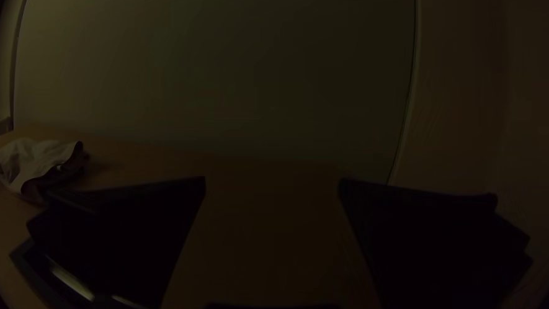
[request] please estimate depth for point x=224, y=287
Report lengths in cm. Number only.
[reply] 19.1
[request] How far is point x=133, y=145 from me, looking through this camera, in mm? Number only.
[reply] 503
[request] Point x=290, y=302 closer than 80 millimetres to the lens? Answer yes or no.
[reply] No.
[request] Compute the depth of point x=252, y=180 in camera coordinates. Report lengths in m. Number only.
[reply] 0.444
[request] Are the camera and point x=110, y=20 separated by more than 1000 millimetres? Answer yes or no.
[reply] No.
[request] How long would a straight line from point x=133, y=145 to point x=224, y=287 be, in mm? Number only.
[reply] 489
